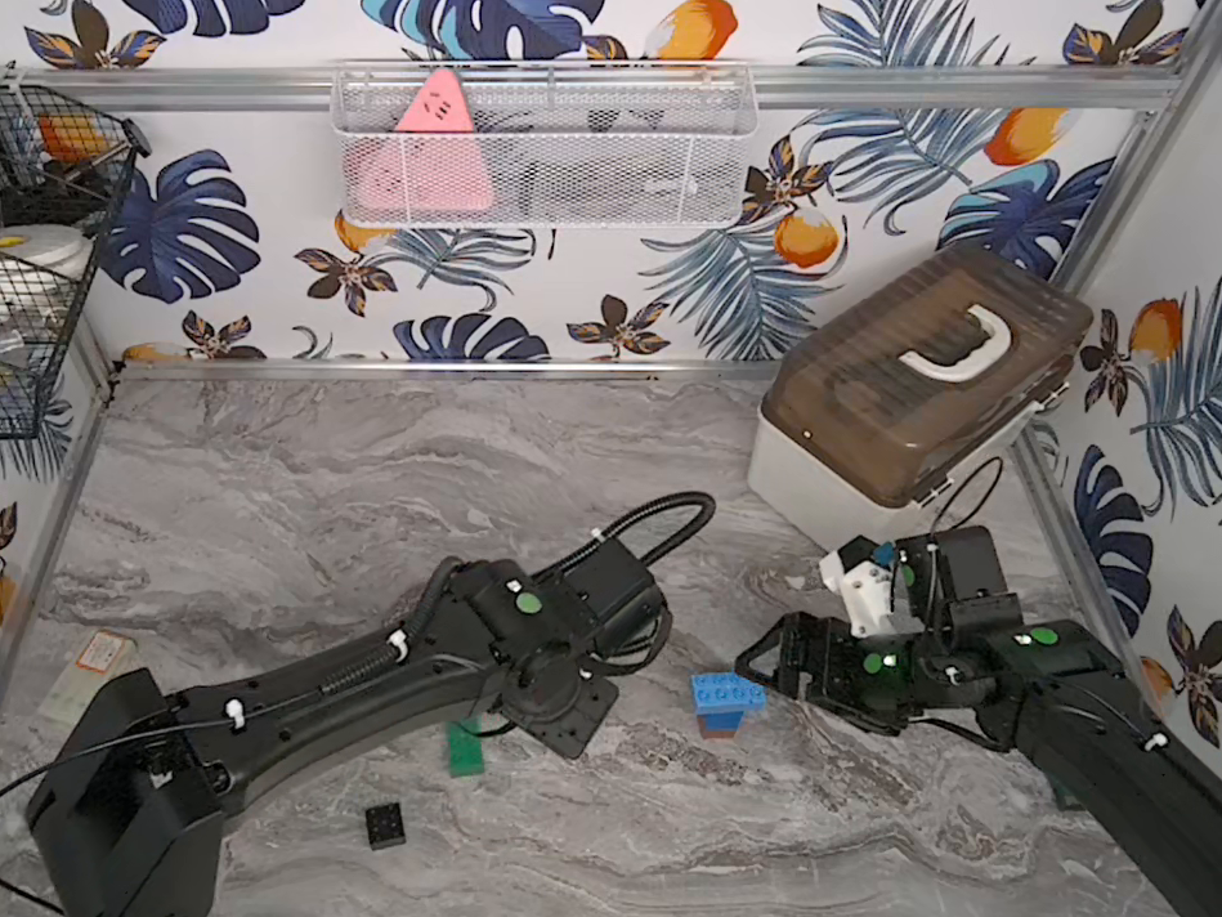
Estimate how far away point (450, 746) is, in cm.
90.7
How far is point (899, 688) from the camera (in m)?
0.705
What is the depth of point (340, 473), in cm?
114.0
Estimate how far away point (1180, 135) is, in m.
0.968
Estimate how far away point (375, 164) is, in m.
0.928
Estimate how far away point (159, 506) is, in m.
1.104
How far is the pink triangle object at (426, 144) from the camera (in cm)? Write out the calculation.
True span: about 12.2 cm
Opposite edges: (426, 77), (426, 211)
Span in pixels = 211 - 77 = 134 px
Focal length: about 960 px
Depth = focal length * true span / span in pixels = 960 * 12.2 / 134 = 87.4 cm
